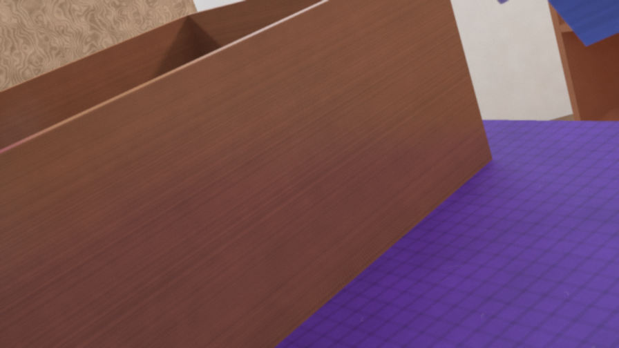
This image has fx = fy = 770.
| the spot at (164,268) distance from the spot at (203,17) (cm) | 53.8 |
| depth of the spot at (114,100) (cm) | 48.6 |
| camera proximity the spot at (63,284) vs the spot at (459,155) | spot at (63,284) |
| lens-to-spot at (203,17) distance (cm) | 98.0 |
